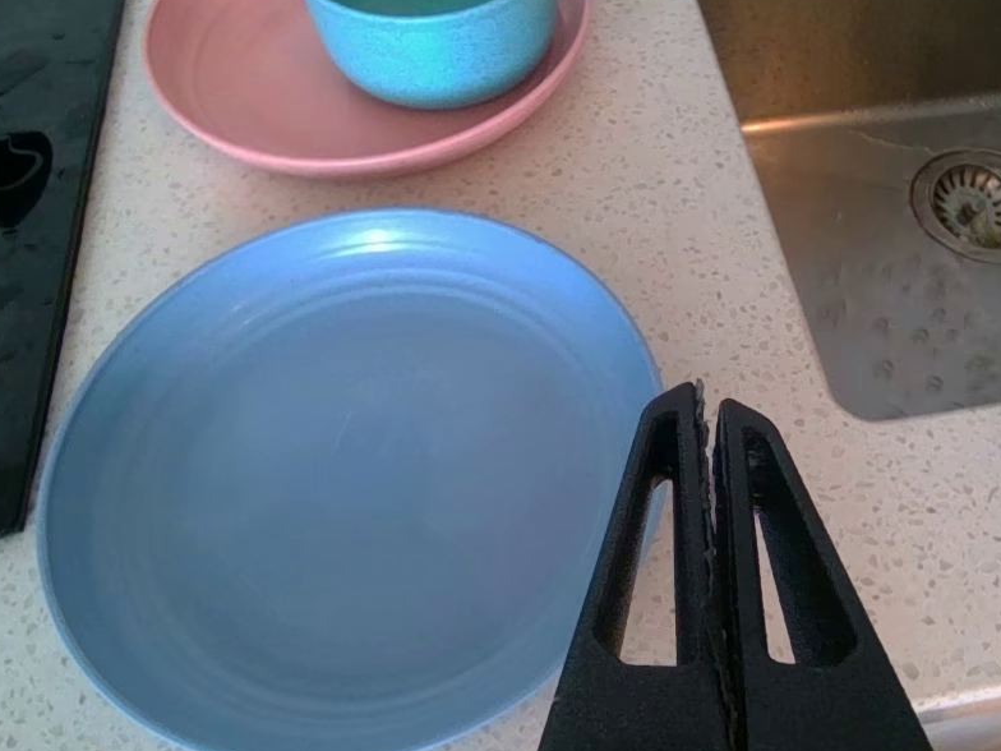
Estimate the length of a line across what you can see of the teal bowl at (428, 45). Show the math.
Physical size ≈ 9.4 cm
Edge pixels: (326, 45), (547, 45)
Size in the image = 547 - 326 = 221 px
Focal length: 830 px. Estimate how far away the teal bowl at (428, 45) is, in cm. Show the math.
Depth = focal length · physical size / size in the image = 830 · 9.4 / 221 = 35.3 cm
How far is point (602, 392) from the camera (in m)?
0.296
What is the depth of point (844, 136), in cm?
69.7
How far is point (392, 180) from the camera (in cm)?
36.5
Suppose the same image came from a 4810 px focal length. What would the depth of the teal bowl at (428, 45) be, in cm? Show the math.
Depth = focal length · physical size / size in the image = 4810 · 9.4 / 221 = 204.6 cm
